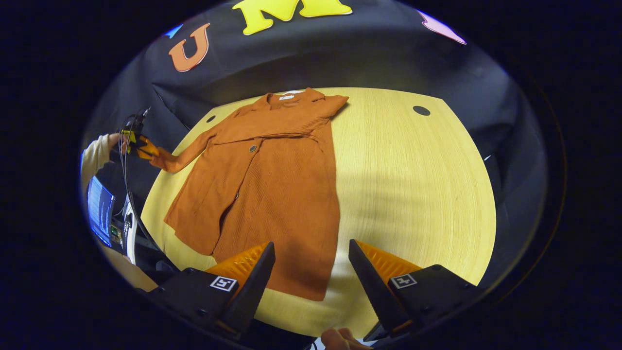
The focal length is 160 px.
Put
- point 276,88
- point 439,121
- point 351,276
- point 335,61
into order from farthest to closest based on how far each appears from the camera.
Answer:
point 276,88
point 335,61
point 439,121
point 351,276

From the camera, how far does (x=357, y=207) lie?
0.23 metres

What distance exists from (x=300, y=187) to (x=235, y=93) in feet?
2.19

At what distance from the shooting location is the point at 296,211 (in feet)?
0.79

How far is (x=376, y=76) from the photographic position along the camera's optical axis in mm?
392

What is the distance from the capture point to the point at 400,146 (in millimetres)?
279

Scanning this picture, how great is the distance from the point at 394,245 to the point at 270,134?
0.36 m

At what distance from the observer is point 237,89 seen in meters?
0.55

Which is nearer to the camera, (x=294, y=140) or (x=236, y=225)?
(x=236, y=225)

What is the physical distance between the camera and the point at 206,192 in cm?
30.2

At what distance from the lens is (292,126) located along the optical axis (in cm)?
36.4

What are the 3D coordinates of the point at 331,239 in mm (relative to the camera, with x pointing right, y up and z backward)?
(27, -98, -206)

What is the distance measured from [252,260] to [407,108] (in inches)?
20.18

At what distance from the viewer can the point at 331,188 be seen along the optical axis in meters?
0.25

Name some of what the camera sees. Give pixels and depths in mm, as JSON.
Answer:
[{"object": "table", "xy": [412, 185], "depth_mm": 227}]

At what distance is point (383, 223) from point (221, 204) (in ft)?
0.95

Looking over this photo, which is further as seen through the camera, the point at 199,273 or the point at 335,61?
the point at 335,61

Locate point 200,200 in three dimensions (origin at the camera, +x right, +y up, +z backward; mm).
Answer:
(-260, -56, -294)
